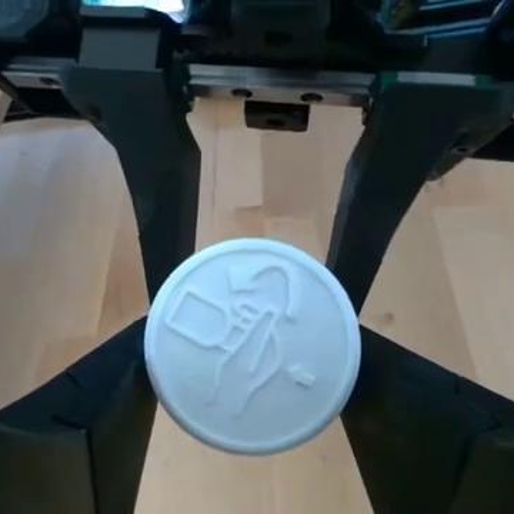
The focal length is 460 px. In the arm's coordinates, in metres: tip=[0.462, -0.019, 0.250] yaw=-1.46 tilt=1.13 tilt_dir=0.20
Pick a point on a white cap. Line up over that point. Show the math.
White cap: at (253, 329)
Spot straight below the gripper: (248, 341)
Offset right in the image ≈ 0.004 m
Offset up in the image ≈ -0.013 m, ignoring height (the point only appears above the landing spot because of the viewpoint)
Image right, in the arm's axes = (cos(yaw), sin(yaw)) = (cos(-1.46), sin(-1.46)) = (0.111, -0.994)
Image up, in the arm's axes = (-sin(yaw), cos(yaw)) = (0.994, 0.111)
Move = offset right · image right + offset up · image up = 0.004 · (0.111, -0.994) + (-0.013) · (0.994, 0.111) = (-0.012, -0.005) m
Goal = tip + move = (0.462, -0.019) + (-0.012, -0.005) = (0.450, -0.024) m
Distance to move = √((-0.012)² + (-0.005)²) = 0.013 m
Lined up to begin with (within 0.02 m)? 0.013 < 0.02, so yes
